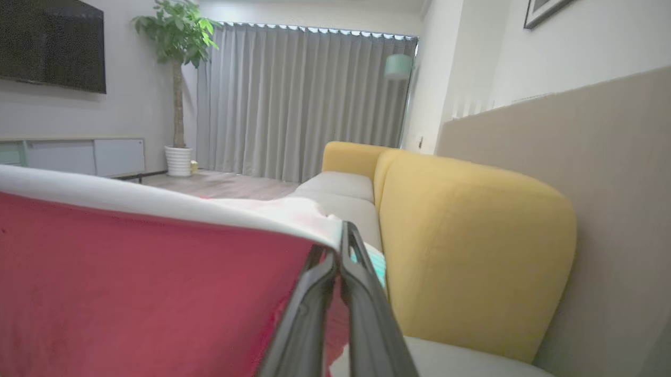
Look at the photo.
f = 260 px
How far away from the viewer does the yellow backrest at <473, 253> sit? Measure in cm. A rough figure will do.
49 centimetres
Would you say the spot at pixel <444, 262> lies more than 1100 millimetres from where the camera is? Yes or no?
No
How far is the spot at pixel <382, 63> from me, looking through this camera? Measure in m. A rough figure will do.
3.62 metres
